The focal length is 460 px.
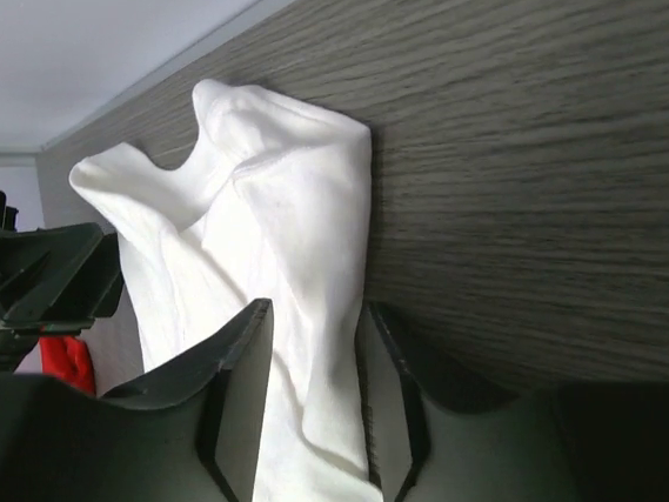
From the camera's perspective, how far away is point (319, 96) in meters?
0.159

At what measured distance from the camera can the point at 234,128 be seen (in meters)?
0.177

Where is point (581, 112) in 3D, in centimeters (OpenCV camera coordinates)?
(5.1, -2.9, 9.6)

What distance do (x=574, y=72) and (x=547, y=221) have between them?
0.105 feet

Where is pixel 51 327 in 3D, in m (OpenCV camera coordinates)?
(-0.201, 0.054, 0.320)

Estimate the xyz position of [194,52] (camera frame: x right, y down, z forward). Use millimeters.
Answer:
(-70, -99, 227)

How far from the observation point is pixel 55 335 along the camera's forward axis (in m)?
0.335

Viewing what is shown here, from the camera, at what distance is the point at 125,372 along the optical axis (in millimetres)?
429

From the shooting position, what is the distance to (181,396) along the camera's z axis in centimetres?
6.5

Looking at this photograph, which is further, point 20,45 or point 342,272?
point 20,45

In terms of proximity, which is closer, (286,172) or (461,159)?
(461,159)

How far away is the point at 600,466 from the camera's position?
31 mm

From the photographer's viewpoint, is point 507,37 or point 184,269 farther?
point 184,269

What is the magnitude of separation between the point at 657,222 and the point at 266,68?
0.144 m

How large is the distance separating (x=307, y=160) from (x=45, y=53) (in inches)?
7.62

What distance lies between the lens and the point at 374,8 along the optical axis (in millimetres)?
134

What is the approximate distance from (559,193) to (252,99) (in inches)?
4.64

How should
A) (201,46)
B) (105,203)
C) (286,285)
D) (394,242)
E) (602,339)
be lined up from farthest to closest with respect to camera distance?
(105,203), (201,46), (286,285), (394,242), (602,339)

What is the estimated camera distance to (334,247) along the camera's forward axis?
0.474 feet

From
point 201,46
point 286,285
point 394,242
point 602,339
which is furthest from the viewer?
point 201,46

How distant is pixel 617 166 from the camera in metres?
0.092

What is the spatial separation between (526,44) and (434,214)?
0.047 meters
